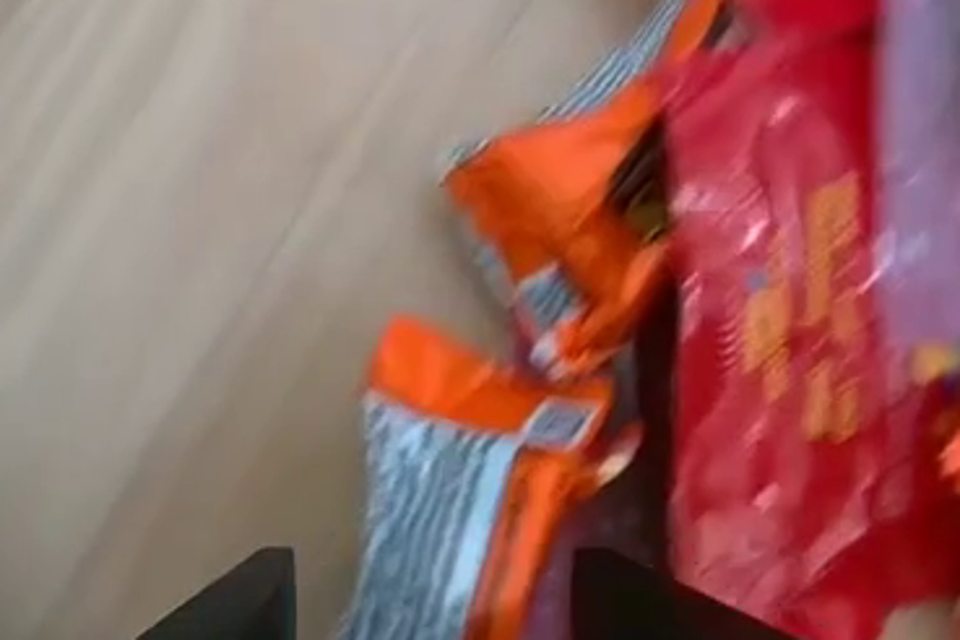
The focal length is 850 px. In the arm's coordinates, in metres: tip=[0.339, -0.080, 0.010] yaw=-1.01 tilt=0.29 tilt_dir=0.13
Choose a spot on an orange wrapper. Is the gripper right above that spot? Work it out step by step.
Orange wrapper: pixel (425, 623)
Where the gripper would land: (446, 583)
Gap right in the picture ≈ -0.003 m
Gap up in the picture ≈ -0.004 m
Picture right, in the arm's axes = (cos(yaw), sin(yaw)) = (cos(-1.01), sin(-1.01)) = (0.532, -0.847)
Picture up, in the arm's axes = (-sin(yaw), cos(yaw)) = (0.847, 0.532)
Move = gap right × picture right + gap up × picture up = -0.003 × (0.532, -0.847) + (-0.004) × (0.847, 0.532) = (-0.005, 0.000) m
New position = tip + move = (0.339, -0.080) + (-0.005, 0.000) = (0.334, -0.080) m
Distance to move = √((-0.005)² + 0.000²) = 0.005 m
Lined up (within 0.02 m)? 0.005 < 0.02, so yes
